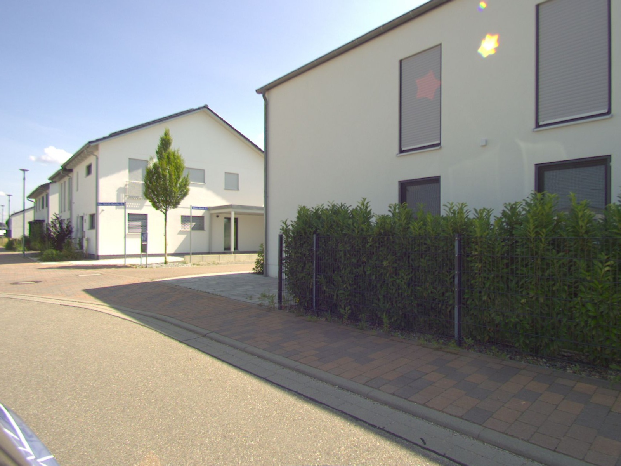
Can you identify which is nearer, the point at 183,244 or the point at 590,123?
the point at 590,123

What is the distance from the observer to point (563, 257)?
3984mm

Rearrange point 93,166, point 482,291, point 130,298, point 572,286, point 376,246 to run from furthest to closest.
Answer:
point 93,166
point 130,298
point 376,246
point 482,291
point 572,286

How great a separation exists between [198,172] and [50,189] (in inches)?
862

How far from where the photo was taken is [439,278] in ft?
16.3

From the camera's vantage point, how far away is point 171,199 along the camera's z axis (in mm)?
18682

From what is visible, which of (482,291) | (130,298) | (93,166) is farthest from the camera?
(93,166)

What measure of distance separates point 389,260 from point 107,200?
2015 cm

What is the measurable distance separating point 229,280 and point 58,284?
16.5 feet

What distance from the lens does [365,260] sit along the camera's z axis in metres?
5.88

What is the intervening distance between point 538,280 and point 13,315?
351 inches

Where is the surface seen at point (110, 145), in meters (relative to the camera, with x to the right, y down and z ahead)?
(-10.91, -4.64, 21.48)

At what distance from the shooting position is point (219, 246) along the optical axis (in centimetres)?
2553

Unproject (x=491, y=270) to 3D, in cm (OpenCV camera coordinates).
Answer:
(211, 43, 444)

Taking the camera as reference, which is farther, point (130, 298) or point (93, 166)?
point (93, 166)

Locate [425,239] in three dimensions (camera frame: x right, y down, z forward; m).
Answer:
(1.52, 0.09, 5.08)

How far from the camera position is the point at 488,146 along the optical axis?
709 cm

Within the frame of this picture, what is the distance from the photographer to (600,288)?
3680 mm

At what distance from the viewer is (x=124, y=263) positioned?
18.7 metres

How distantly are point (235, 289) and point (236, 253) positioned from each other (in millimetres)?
16454

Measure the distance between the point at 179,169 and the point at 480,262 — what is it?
16897 mm

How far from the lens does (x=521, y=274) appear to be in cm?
435

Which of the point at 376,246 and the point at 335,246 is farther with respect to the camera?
the point at 335,246
